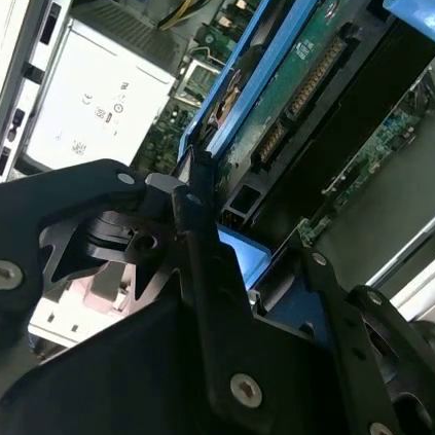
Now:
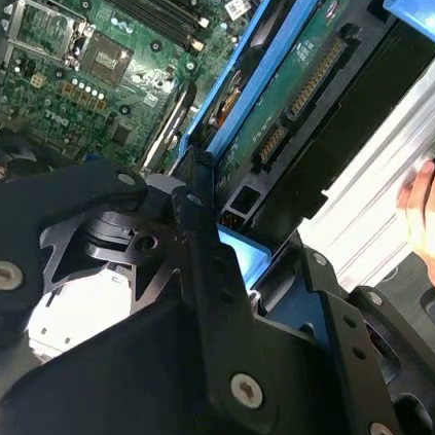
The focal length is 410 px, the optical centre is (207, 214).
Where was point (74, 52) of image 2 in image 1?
hidden
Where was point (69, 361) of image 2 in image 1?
on the gripper
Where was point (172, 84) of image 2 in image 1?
hidden
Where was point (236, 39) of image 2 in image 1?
hidden
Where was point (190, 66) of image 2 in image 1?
hidden
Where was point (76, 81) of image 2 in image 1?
hidden
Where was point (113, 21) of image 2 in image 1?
hidden
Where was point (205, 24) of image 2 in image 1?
hidden
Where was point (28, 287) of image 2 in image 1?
on the gripper
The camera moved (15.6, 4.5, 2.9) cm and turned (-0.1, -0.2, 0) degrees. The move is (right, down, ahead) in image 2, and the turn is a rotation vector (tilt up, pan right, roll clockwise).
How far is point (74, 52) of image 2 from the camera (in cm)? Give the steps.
In image 1: hidden, so can't triangulate
Depth by eye ≈ 40.6 cm
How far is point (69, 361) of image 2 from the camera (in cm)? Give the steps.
In image 1: it moves with the camera, so can't triangulate
Depth by eye ≈ 6.3 cm
